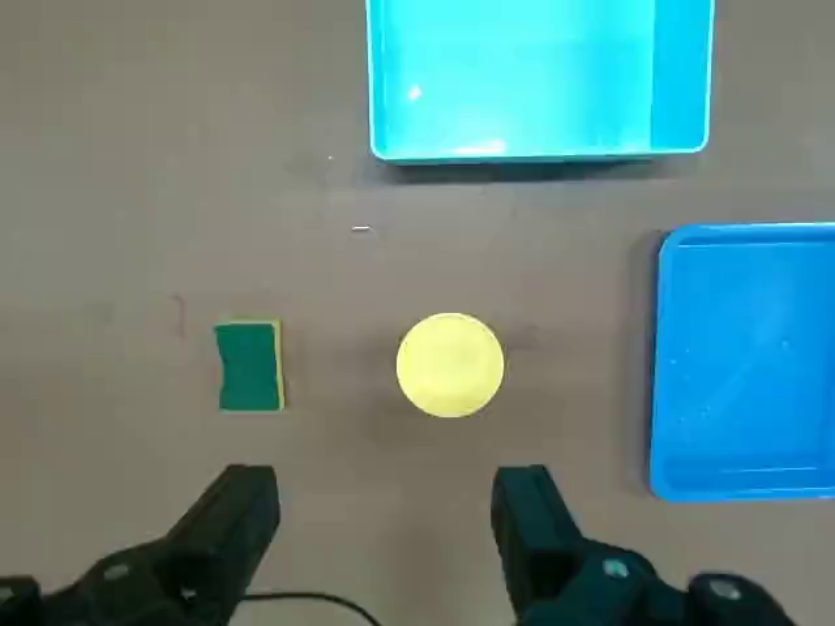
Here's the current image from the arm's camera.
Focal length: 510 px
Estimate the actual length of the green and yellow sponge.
105 millimetres.
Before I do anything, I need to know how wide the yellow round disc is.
117 millimetres.
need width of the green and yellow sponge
66 millimetres.
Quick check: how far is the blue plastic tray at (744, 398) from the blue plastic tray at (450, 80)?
518 millimetres.
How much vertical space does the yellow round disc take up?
42 millimetres.
